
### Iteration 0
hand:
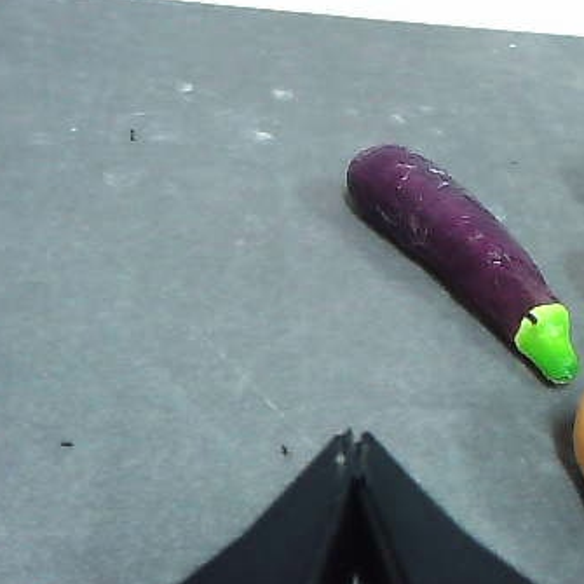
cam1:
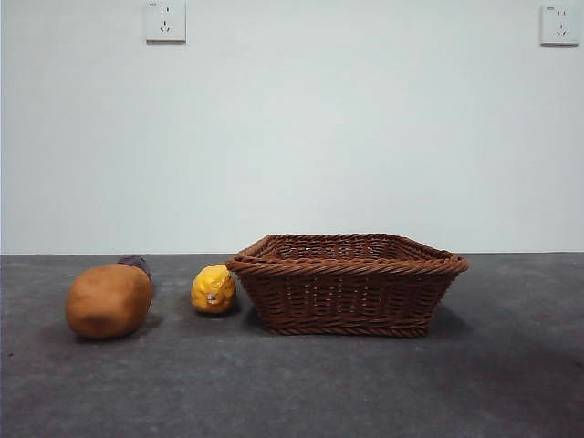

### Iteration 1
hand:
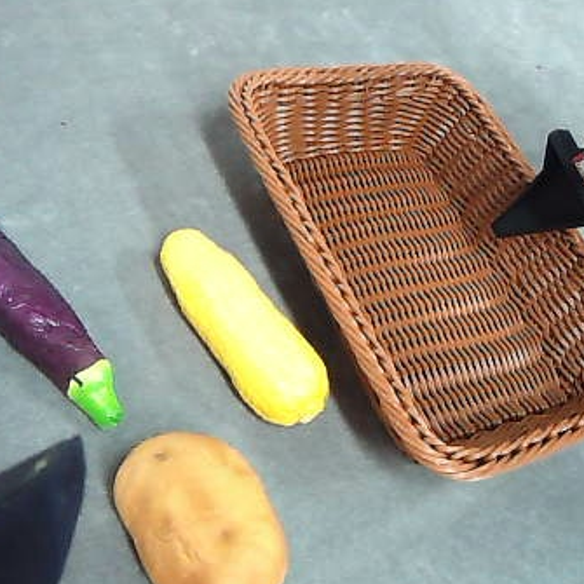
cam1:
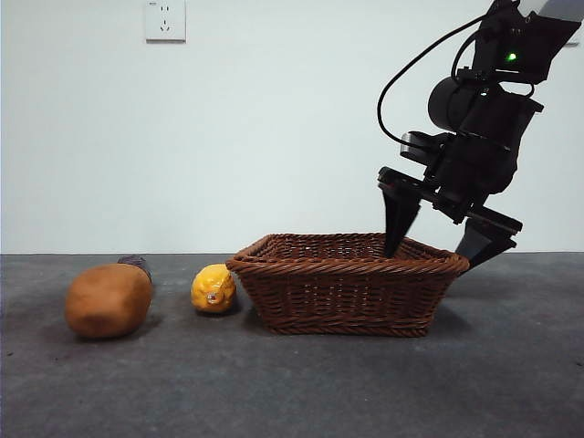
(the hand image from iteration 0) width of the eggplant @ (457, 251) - 1.6 inches
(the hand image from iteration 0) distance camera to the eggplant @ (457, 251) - 13.9 inches
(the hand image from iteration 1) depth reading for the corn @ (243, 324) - 16.6 inches
